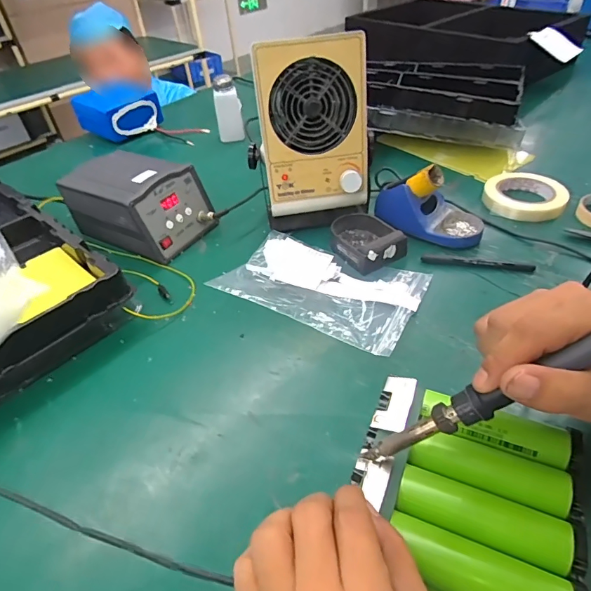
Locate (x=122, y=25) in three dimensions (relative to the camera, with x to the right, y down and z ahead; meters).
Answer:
(-0.473, -0.738, 1.143)

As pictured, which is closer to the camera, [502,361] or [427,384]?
[502,361]

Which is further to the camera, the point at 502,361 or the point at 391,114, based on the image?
the point at 391,114

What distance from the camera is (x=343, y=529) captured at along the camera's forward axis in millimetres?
214

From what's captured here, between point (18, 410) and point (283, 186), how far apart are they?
408 mm

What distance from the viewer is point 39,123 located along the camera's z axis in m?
2.27

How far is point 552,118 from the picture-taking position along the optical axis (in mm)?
866

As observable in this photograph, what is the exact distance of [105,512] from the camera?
13.90 inches

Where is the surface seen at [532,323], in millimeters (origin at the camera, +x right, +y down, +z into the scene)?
(131, 16, 231)

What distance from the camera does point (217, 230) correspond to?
2.137 ft

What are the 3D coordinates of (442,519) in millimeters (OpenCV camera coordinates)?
(96, 146, 273)

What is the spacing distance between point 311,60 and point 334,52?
0.03m

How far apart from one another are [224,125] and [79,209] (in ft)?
1.25

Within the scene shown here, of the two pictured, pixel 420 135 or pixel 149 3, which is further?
pixel 149 3

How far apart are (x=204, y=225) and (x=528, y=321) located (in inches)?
19.97

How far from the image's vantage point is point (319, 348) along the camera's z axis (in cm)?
46.5

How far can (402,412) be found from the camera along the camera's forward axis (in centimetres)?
31.7

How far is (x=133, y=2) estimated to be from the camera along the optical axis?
6.993 feet

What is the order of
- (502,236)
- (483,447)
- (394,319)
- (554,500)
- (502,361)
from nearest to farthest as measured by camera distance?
(502,361), (554,500), (483,447), (394,319), (502,236)

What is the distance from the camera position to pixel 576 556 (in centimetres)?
24.4

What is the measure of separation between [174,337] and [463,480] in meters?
0.34

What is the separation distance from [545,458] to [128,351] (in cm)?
41.8

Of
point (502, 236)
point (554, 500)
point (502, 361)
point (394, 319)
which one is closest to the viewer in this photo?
point (502, 361)
